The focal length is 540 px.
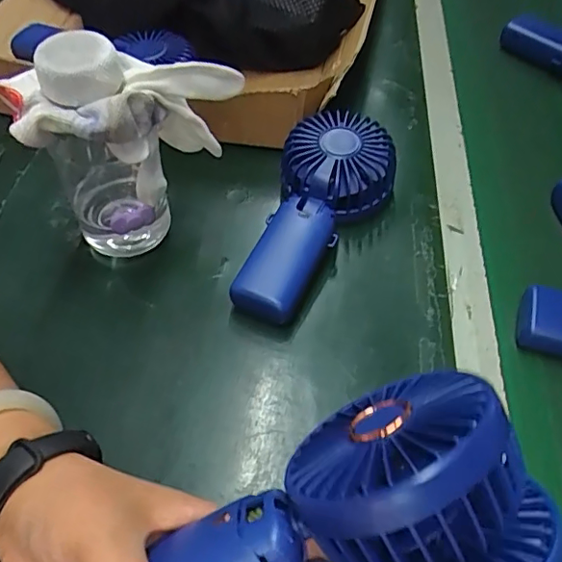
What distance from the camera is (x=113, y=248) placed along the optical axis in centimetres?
38.6

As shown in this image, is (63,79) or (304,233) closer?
(63,79)

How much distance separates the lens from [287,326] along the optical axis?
14.09 inches

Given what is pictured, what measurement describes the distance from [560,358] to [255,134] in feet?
0.94

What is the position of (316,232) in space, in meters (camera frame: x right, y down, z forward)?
(0.024, -0.033, 0.367)

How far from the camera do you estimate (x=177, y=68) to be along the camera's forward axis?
0.31 metres

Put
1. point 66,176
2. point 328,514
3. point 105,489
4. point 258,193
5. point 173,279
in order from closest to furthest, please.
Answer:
1. point 328,514
2. point 105,489
3. point 66,176
4. point 173,279
5. point 258,193

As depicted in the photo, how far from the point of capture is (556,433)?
0.33 meters

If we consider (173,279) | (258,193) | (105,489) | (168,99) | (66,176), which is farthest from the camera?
(258,193)

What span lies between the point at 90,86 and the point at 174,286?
14.7 cm

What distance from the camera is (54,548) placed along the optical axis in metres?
0.21

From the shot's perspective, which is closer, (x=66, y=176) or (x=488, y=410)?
(x=488, y=410)

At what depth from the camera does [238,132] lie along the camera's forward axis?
45.0 centimetres

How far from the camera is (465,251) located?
1.330 ft

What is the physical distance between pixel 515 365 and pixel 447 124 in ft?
0.80

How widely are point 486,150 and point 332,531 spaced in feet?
2.44

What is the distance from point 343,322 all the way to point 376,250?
0.08 meters

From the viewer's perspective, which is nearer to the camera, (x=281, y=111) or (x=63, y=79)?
(x=63, y=79)

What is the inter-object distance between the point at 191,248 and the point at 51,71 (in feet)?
0.52

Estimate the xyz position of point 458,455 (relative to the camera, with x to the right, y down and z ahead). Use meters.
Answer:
(0.058, 0.057, 0.174)

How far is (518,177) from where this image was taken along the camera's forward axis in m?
0.77

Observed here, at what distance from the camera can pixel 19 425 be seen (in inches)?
10.49

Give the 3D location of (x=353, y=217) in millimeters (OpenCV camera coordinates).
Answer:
(55, -48, 402)
